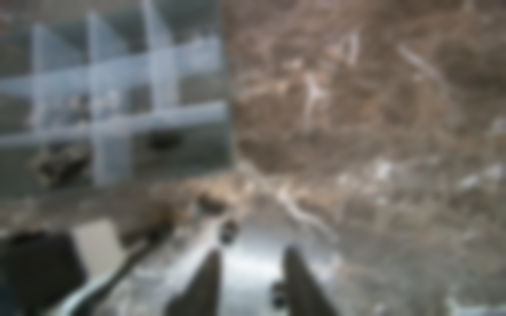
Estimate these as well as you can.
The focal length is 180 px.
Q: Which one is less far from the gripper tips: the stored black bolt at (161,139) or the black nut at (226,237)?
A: the black nut
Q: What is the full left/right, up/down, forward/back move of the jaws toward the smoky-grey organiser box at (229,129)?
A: left 25 mm / up 29 mm / forward 115 mm
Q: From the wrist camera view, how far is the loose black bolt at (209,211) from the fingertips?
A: 132 mm
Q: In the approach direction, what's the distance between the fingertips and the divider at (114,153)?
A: 128 mm
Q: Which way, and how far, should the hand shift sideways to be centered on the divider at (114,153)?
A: left 167 mm
